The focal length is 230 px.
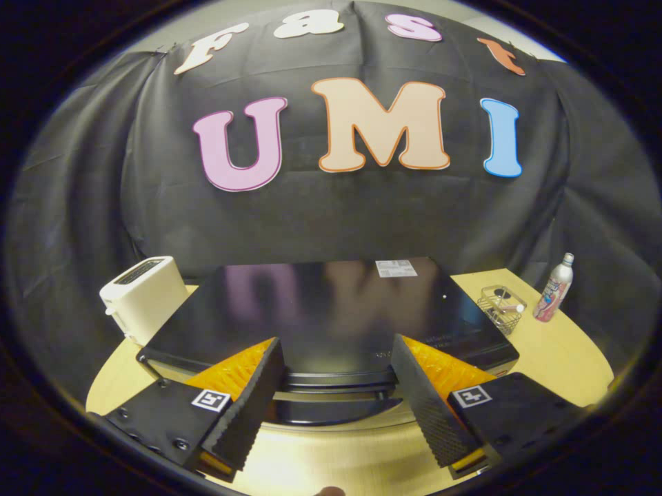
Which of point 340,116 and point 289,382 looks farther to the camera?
point 340,116

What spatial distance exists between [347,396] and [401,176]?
564mm

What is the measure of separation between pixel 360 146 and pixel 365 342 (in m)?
0.518

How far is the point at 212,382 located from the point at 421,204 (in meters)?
0.620

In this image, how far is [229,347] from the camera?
16.4 cm

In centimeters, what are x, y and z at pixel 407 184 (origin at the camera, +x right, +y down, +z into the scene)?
(19.9, -19.4, 55.4)

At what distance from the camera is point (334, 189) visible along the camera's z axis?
1.860ft

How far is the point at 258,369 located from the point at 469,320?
7.33 inches

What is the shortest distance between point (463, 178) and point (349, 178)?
327 mm

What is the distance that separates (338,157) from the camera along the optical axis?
20.83 inches

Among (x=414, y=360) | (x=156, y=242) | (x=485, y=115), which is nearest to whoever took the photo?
(x=414, y=360)

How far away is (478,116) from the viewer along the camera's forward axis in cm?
44.4

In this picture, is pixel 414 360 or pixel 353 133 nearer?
pixel 414 360

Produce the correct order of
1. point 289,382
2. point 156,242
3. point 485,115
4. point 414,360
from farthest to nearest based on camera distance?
point 156,242, point 485,115, point 289,382, point 414,360

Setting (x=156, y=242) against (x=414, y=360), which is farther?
(x=156, y=242)

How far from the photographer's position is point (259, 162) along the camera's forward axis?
0.542 m

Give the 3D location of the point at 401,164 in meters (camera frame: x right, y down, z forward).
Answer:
(0.180, -0.252, 0.531)

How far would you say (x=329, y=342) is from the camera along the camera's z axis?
17.1cm

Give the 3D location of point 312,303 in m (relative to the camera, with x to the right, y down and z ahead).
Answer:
(-0.020, 0.066, 0.230)

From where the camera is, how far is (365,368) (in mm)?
140

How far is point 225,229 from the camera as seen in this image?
619 mm

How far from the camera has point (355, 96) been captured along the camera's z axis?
17.90 inches

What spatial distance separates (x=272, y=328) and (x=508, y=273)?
0.781m
